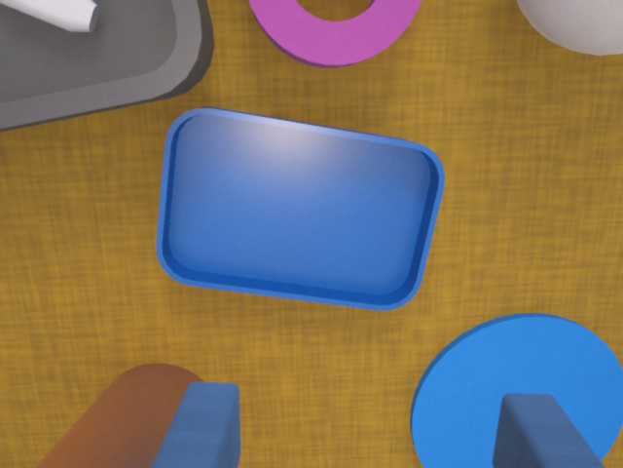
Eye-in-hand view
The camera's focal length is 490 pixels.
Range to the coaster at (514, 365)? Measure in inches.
approx. 8.3 inches
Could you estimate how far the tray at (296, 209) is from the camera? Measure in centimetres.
approx. 18.8 centimetres
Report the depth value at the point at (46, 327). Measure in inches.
approx. 7.8 inches
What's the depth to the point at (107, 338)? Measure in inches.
approx. 7.9 inches
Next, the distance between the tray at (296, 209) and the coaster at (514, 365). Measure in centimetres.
approx. 11.7 centimetres
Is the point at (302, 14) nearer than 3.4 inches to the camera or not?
nope
